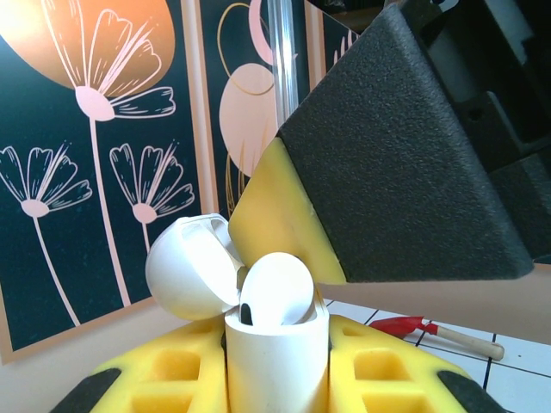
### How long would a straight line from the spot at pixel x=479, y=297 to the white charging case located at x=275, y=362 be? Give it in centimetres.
approximately 69.4 cm

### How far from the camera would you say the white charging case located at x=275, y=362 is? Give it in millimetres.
approximately 61 mm

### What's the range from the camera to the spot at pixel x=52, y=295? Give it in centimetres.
approximately 42.9 cm

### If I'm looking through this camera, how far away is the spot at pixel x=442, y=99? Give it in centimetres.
approximately 6.5 cm

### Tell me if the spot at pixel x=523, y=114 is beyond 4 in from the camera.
no

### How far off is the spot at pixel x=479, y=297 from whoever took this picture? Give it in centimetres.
approximately 62.6 cm

